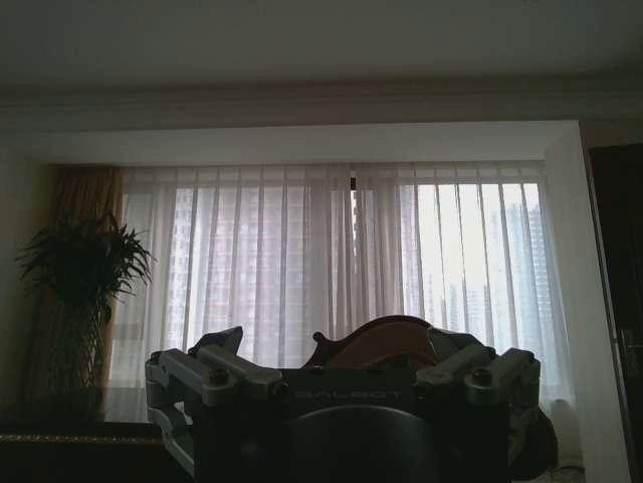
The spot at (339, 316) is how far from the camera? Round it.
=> Approximately 3.1 m
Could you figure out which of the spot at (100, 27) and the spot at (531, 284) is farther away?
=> The spot at (531, 284)
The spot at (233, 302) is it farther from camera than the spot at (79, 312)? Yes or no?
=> Yes
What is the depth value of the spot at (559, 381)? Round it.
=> Approximately 2.9 m
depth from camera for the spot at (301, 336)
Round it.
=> Approximately 3.1 m
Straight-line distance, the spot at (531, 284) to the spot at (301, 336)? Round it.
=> Approximately 1.8 m
